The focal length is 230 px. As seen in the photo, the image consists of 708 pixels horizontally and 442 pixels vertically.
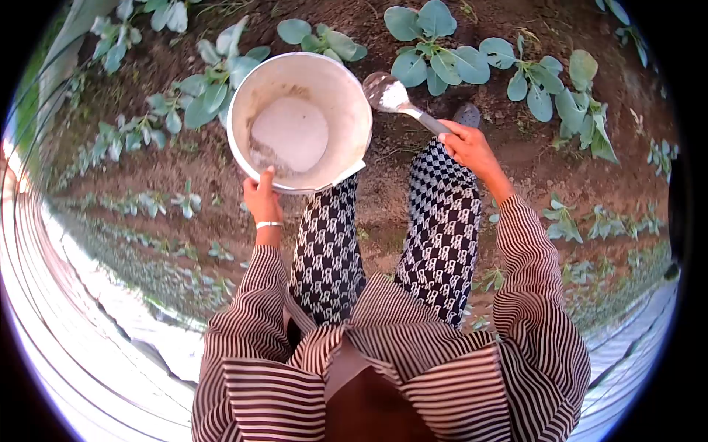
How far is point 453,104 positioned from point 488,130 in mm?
194

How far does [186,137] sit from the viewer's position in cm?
95.5

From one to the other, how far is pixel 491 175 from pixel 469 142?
67mm

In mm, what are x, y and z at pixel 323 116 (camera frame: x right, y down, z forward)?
(-56, -299, 674)

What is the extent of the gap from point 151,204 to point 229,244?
0.689m

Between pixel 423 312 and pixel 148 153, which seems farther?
pixel 148 153

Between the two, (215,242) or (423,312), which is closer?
(423,312)

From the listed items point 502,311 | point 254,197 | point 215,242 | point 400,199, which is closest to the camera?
point 502,311

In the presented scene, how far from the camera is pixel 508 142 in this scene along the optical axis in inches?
29.92

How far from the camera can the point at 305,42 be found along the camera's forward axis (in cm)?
50.4

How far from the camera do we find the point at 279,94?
1.899ft

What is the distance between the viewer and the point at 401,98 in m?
0.396

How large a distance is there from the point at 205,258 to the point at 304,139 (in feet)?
5.854

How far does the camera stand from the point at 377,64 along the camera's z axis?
2.087ft

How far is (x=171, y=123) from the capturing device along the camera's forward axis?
757 mm

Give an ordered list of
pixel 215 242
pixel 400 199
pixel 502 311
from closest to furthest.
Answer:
pixel 502 311 → pixel 400 199 → pixel 215 242

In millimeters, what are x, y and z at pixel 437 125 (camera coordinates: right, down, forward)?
(174, -153, 363)

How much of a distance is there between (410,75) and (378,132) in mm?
334

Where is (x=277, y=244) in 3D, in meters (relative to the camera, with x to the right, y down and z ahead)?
(-0.121, 0.064, 0.412)

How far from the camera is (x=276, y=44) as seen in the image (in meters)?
0.600

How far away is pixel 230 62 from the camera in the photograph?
55.1 cm

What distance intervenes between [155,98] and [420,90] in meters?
1.092

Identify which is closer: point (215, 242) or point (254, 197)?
point (254, 197)
